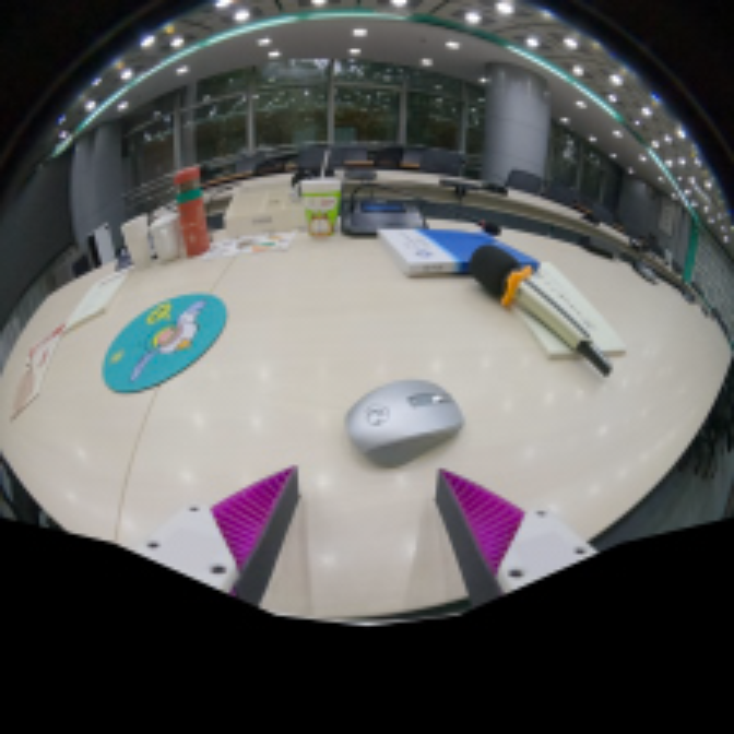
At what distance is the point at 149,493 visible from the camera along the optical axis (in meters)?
0.172

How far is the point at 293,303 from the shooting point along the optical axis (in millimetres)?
384

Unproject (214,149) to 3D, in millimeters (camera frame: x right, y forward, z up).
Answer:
(-2652, 3270, 3764)

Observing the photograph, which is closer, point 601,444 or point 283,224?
point 601,444

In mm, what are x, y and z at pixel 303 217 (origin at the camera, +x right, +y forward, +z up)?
(-159, 628, 366)

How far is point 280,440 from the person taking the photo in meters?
0.228

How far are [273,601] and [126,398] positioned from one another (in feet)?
0.911

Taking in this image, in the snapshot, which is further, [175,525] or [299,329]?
[299,329]

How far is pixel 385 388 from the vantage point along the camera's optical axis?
0.234 metres

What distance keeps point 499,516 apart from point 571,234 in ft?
15.140

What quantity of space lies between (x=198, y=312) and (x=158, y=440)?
0.718 ft

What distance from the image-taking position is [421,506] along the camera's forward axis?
0.624 ft

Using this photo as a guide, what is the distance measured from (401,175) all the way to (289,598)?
2.241m

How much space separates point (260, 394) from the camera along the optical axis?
26.3cm

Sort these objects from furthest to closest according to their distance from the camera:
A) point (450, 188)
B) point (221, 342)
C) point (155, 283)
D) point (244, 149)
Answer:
point (244, 149)
point (450, 188)
point (155, 283)
point (221, 342)

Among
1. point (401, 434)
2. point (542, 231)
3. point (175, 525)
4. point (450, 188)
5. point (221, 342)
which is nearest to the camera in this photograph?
point (175, 525)

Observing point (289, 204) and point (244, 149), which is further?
point (244, 149)

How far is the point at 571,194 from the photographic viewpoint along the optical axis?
9.083 feet

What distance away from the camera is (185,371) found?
281mm

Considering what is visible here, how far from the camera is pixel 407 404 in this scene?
0.730ft

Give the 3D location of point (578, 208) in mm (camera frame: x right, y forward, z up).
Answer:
(3598, 3248, 2697)

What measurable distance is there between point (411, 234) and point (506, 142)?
3.872 meters

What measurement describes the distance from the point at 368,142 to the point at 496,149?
2.339m
